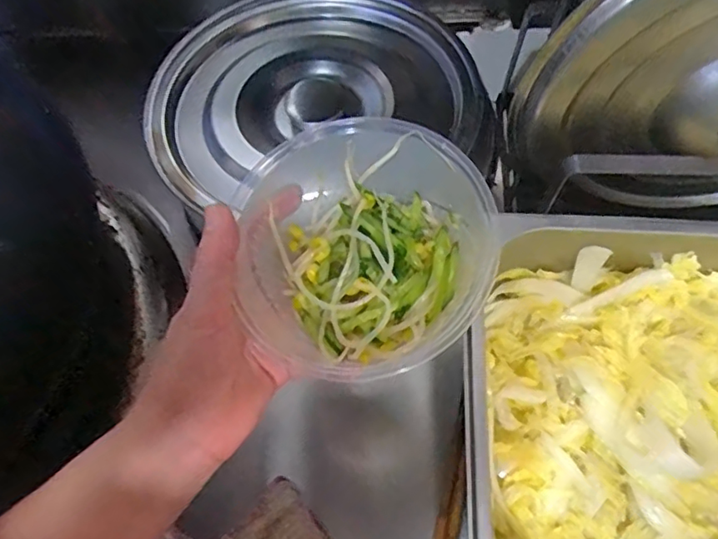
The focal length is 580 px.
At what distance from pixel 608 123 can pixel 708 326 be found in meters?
0.186

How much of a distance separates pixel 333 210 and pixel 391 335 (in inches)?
3.52

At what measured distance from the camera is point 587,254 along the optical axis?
1.375 feet

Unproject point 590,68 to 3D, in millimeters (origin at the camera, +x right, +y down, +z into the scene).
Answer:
(136, -118, 331)

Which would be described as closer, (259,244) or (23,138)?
(259,244)

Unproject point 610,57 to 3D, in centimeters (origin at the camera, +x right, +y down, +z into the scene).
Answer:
(14.5, -12.2, 32.3)

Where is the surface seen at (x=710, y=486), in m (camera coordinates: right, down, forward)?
(0.244, 0.151, 0.385)

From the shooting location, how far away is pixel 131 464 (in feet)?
0.946

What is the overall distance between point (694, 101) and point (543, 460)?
0.261 metres

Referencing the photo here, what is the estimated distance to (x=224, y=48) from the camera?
557 millimetres

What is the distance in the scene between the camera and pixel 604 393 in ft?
1.326

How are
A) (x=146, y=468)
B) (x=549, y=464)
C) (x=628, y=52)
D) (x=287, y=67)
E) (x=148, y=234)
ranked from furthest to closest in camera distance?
1. (x=148, y=234)
2. (x=287, y=67)
3. (x=549, y=464)
4. (x=628, y=52)
5. (x=146, y=468)

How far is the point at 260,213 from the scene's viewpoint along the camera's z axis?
0.337 m

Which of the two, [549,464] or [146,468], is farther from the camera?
[549,464]

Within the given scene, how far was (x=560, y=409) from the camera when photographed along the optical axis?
41.5 centimetres

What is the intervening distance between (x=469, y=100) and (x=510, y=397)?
30.9 cm

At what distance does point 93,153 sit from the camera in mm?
611

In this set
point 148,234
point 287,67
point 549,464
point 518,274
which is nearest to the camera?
point 549,464

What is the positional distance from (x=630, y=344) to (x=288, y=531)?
30.6 cm

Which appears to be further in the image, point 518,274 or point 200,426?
point 518,274

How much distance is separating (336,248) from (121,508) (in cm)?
17.7

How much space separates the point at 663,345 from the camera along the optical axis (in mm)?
420

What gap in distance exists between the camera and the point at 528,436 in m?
0.417
